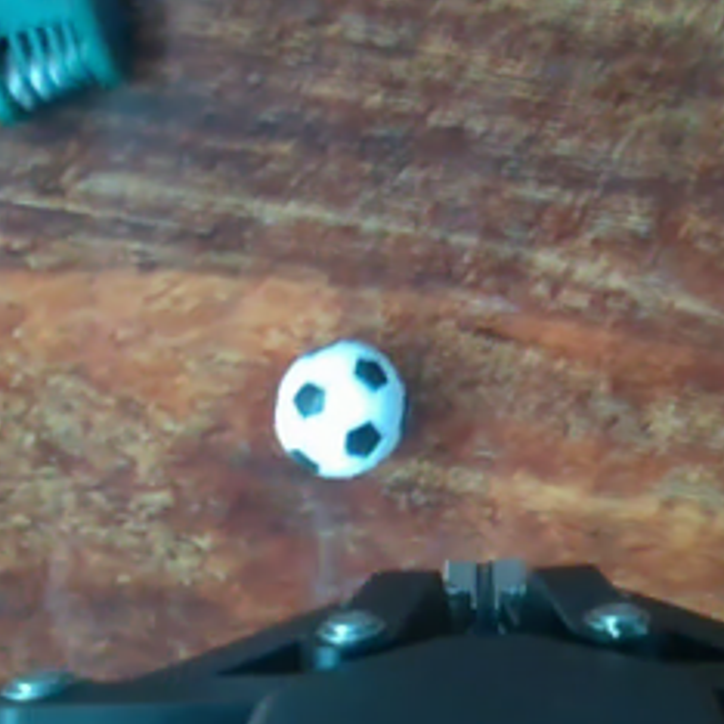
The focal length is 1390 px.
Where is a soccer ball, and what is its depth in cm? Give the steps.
Pixel: (338, 403)
Edges: (340, 341), (340, 478)
Size in the image = 478 - 341 = 137 px
True size ≈ 3.5 cm
Distance = focal length · true size / size in the image = 1390 · 3.5 / 137 = 35.5 cm
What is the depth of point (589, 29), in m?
0.391
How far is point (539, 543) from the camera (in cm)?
40.0
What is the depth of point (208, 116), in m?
0.391
